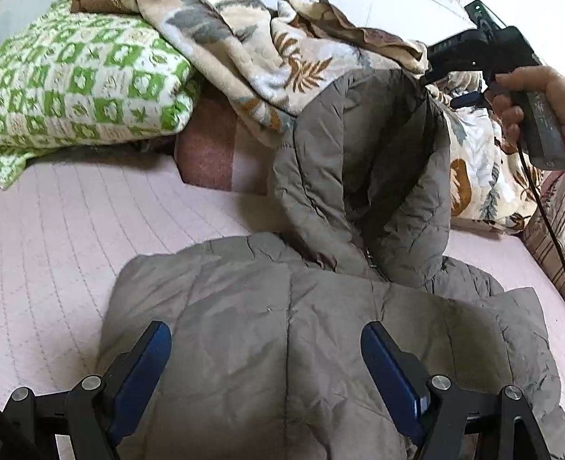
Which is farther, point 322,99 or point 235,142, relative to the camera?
point 235,142

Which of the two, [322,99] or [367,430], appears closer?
[367,430]

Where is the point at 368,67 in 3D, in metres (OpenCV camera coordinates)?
(0.153, -0.286, 0.415)

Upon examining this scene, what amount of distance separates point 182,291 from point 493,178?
56.8cm

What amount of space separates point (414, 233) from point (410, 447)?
0.252m

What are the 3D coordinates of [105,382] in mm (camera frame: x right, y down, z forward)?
(-54, 46, 63)

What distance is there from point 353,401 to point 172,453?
10.2cm

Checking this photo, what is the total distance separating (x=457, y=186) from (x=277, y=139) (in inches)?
13.08

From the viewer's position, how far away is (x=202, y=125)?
401 mm

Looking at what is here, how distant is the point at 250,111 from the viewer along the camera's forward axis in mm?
344

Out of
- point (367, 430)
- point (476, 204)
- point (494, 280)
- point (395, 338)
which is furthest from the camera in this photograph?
point (476, 204)

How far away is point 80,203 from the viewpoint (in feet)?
0.992

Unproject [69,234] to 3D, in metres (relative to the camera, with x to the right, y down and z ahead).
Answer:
(-0.252, 0.001, 0.263)

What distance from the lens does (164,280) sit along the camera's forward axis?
0.614 feet

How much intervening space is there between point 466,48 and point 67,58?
18.81 inches

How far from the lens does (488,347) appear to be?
17.4cm

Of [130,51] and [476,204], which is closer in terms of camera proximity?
[130,51]

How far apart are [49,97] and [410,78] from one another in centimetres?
49.9

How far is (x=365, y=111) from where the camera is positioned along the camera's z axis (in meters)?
0.330

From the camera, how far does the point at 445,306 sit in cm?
21.7

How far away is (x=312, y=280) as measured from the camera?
217mm

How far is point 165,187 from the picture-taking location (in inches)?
15.39

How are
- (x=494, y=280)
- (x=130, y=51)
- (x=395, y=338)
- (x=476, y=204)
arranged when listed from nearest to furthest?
(x=395, y=338) → (x=130, y=51) → (x=494, y=280) → (x=476, y=204)
